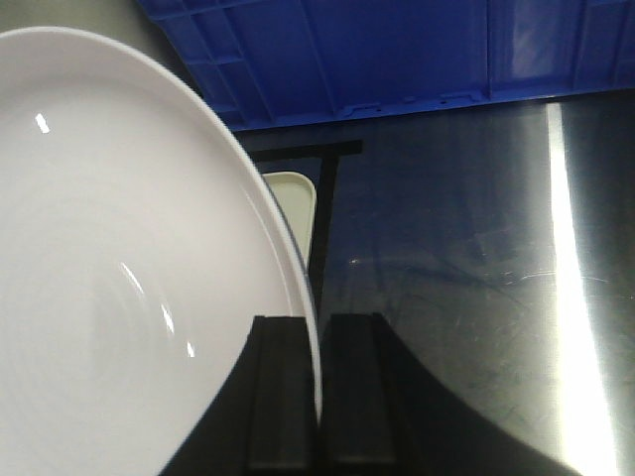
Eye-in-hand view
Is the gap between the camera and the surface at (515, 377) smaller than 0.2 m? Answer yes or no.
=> no
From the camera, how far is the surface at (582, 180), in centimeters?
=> I'd estimate 35.9 cm.
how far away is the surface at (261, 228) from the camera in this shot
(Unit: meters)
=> I'd estimate 0.139 m.
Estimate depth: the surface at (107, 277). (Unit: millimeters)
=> It's roughly 161 mm from the lens.
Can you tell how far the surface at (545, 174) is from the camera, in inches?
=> Somewhere near 14.6 in.
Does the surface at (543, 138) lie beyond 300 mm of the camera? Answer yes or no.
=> yes
